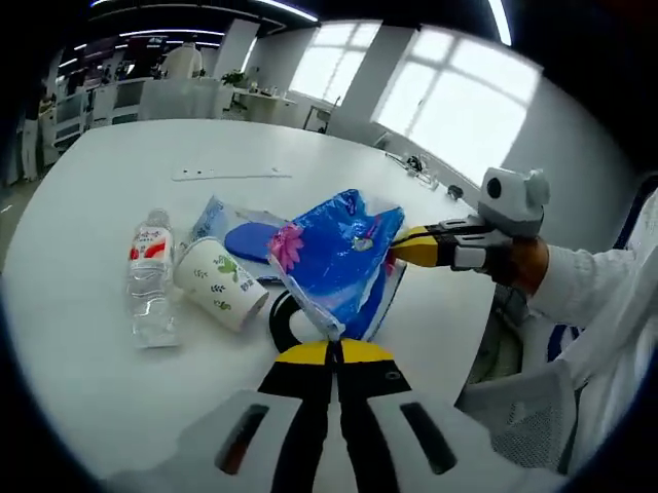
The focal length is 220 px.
point <322, 126> distance from lens (inches): 115
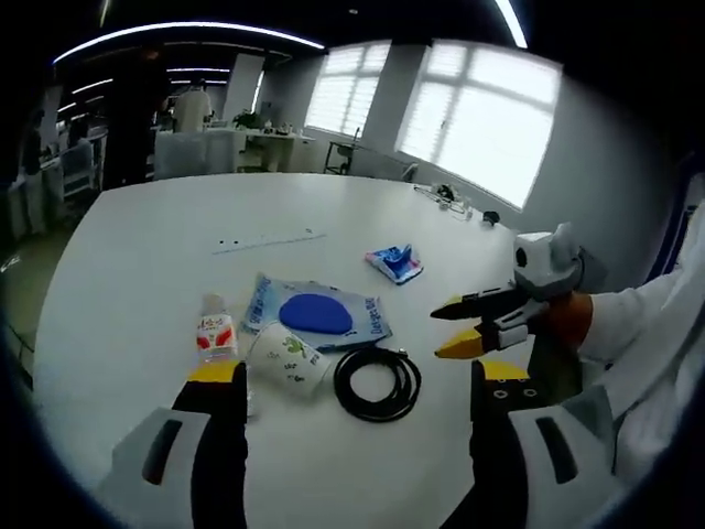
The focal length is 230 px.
the white paper cup at pixel <289, 358> distance from lens (inches): 9
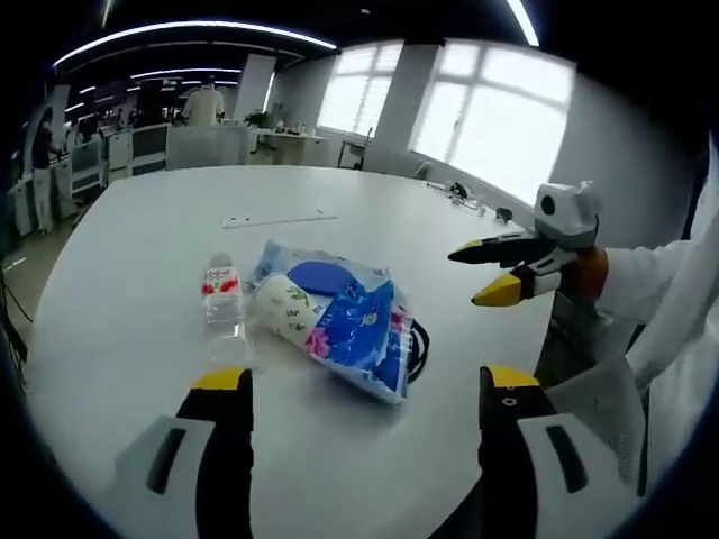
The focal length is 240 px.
point <297, 93> distance from lens (inches): 171
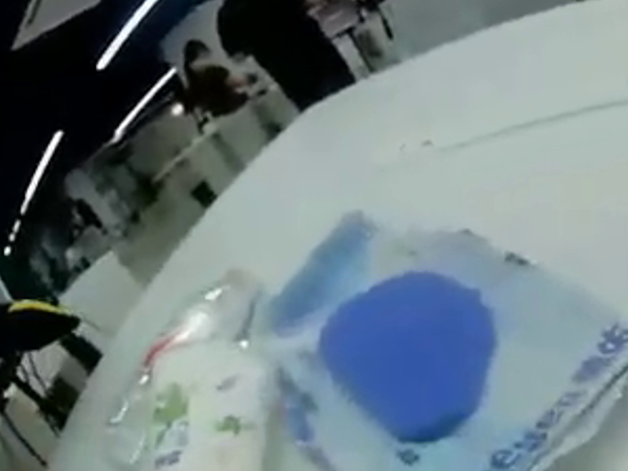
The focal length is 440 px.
point <377, 392> distance from lens (inches): 7
